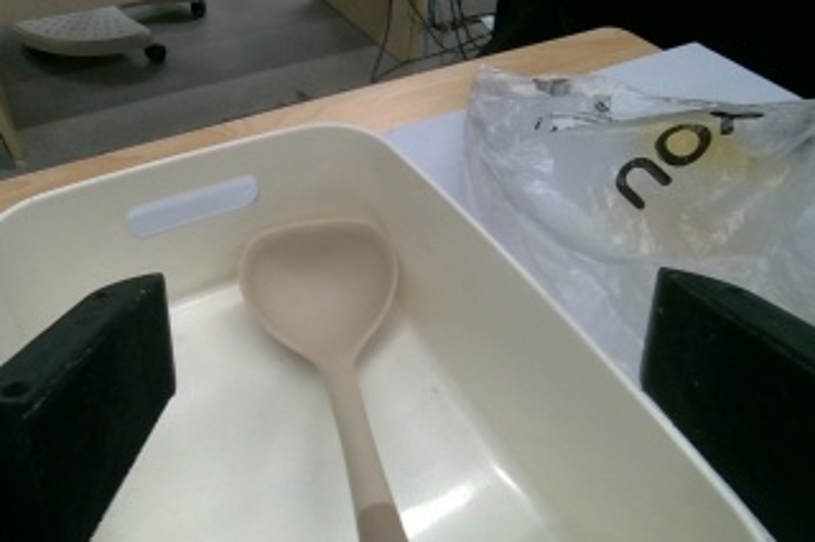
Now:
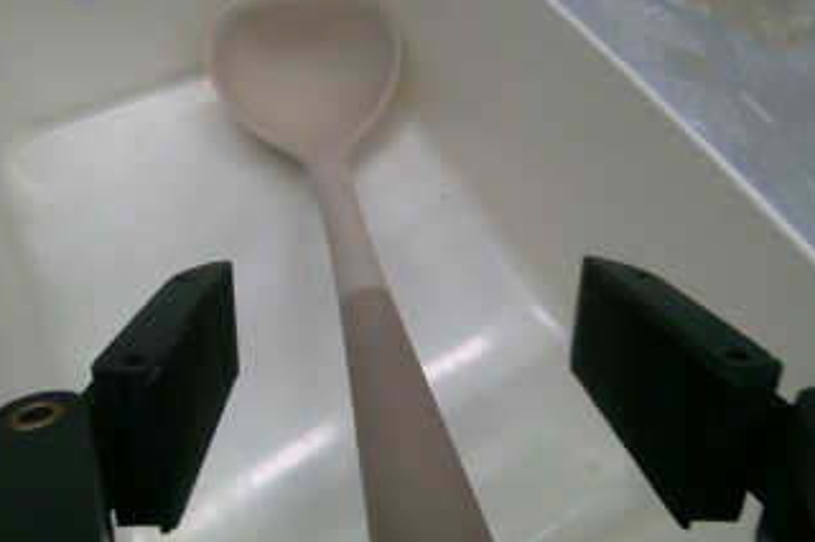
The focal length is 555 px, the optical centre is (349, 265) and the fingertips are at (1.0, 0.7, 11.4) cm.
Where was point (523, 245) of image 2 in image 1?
[503, 436]
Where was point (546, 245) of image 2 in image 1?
[523, 438]
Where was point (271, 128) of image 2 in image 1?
[291, 336]
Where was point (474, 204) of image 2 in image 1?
[462, 398]
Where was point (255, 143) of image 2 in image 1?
[277, 346]
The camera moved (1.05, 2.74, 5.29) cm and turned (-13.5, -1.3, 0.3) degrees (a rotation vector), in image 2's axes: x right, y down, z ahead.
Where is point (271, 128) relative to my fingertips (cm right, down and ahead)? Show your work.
Match in image 1: (291, 336)
Lens distortion: small
With the camera's turn undone = (291, 336) rotated by (13.5, 1.3, -0.3) degrees = (304, 205)
Parallax in y = 205 − 128 = 77 px
Pixels from centre = 205 − 265 = -60 px
Depth = (focal length × move down − pixels from centre × move ahead) / parallax = (555 × 2.74 − (-60) × 5.29) / 77 = (1520.7 − (-317.4)) / 77 = 1838.1 / 77 = 23.9 cm
Right of the camera = (x − centre x) × depth / focal length = (271 − 349) × 23.9 / 555 = -3.4 cm
Down from the camera = (y − centre y) × depth / focal length = (128 − 265) × 23.9 / 555 = -5.9 cm
Offset = (right, down, depth) − fingertips = (-3.4, -5.9, 23.9) − (1.0, 0.7, 11.4) = (-4.4, -6.6, 12.5) cm
Between the fingers? no
